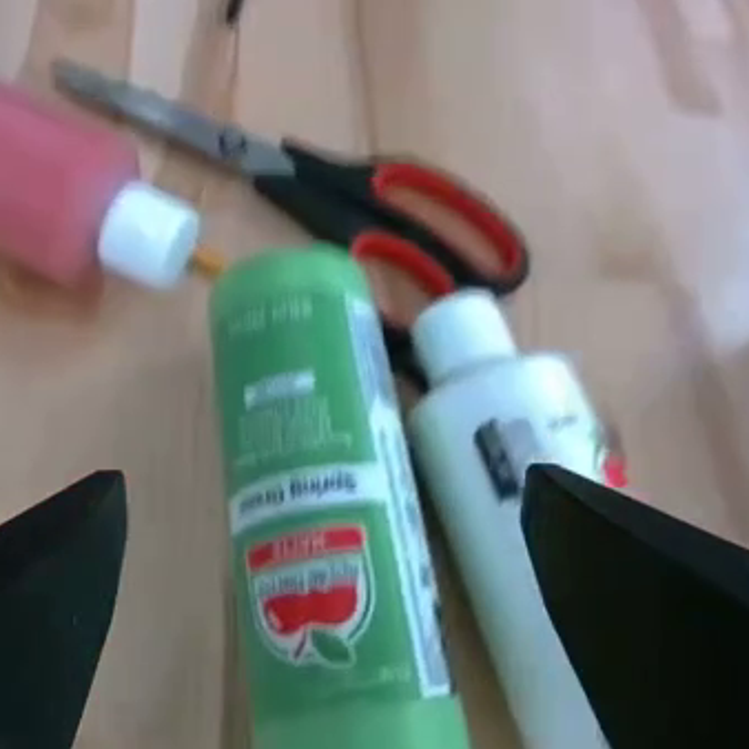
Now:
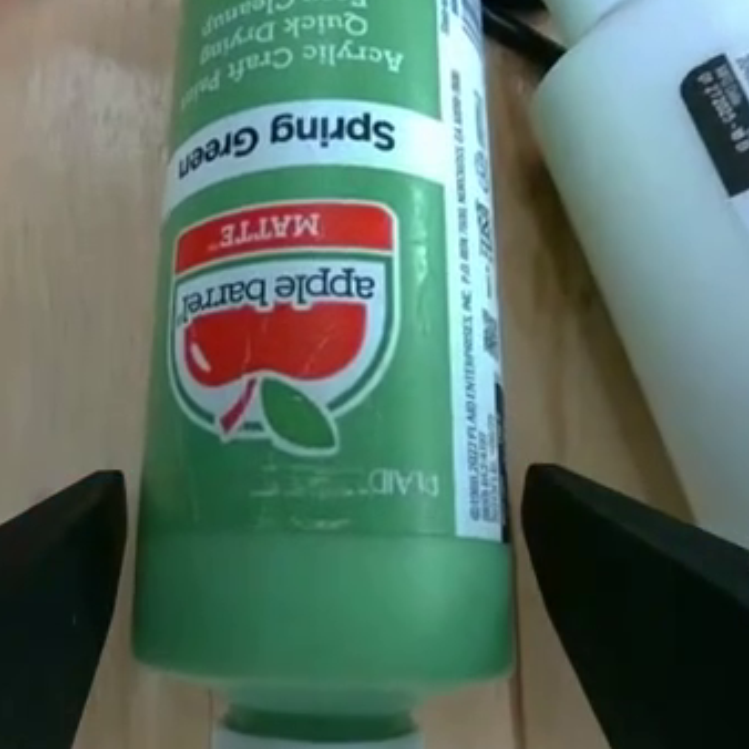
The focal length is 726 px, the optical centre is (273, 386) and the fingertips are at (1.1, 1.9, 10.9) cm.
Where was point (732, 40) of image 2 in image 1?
[500, 412]
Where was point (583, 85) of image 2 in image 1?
[431, 424]
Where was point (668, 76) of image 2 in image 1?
[469, 428]
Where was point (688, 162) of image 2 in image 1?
[480, 482]
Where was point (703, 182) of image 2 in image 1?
[488, 495]
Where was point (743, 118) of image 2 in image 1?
[504, 459]
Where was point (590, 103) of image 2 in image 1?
[434, 435]
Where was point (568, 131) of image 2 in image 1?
[425, 449]
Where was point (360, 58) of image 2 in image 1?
[330, 441]
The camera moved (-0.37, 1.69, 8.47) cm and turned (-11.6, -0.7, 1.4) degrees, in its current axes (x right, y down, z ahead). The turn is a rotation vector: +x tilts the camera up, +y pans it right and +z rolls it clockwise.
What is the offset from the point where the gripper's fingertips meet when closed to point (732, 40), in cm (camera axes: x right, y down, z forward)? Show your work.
Same point in image 1: (500, 412)
Lens distortion: small
Without the rotation = (500, 412) rotated by (11.6, 0.7, -1.4) degrees = (512, 258)
Shift in x = 512 - 732 = -220 px
Pixels from centre = 512 - 273 = 239 px
Depth = (focal length * move right - pixels from centre * move ahead) / shift = (726 * (-0.37) - 239 * 8.47) / (-220) = (-268.62 - 2024.33) / (-220) = -2292.95 / (-220) = 10.4 cm
Right of the camera = (x - centre x) * depth / focal length = (732 - 273) * 10.4 / 726 = 6.6 cm
Down from the camera = (y - centre y) * depth / focal length = (40 - 386) * 10.4 / 726 = -5.0 cm
From the fingertips = (right, down, depth) - fingertips = (6.6, -5.0, 10.4) - (1.1, 1.9, 10.9) = (5.5, -6.9, -0.5) cm
Between the fingers? no
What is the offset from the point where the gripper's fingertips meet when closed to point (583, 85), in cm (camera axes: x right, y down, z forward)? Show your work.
Same point in image 1: (431, 424)
Lens distortion: small
Without the rotation = (431, 424) rotated by (11.6, 0.7, -1.4) degrees = (441, 272)
Shift in y = 272 - 85 = 187 px
Pixels from centre = 272 - 386 = -114 px
Depth = (focal length * move down - pixels from centre * move ahead) / shift = (726 * 1.69 - (-114) * 8.47) / 187 = (1226.94 - (-965.58)) / 187 = 2192.52 / 187 = 11.7 cm
Right of the camera = (x - centre x) * depth / focal length = (583 - 273) * 11.7 / 726 = 5.0 cm
Down from the camera = (y - centre y) * depth / focal length = (85 - 386) * 11.7 / 726 = -4.9 cm
From the fingertips = (right, down, depth) - fingertips = (5.0, -4.9, 11.7) - (1.1, 1.9, 10.9) = (3.9, -6.8, 0.8) cm
Between the fingers? no
